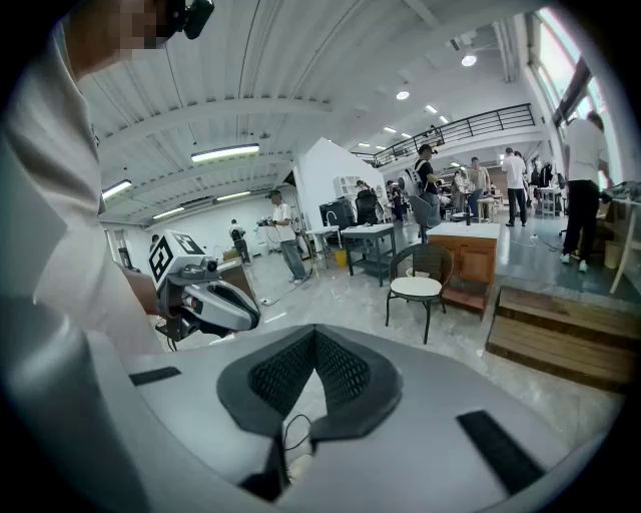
1. Estimate the camera's range to the cushion at (414, 288).
[a] 0.7m
[b] 1.1m
[c] 0.5m
[b]
2. How far would I have to move to get from the point at (367, 288) to the point at (232, 177) in a straight line?
[a] 2.7m
[b] 4.8m
[c] 8.6m
[b]
3. Which is the far one, the point at (192, 175) or the point at (435, 214)?
[a] the point at (435, 214)
[b] the point at (192, 175)
[b]
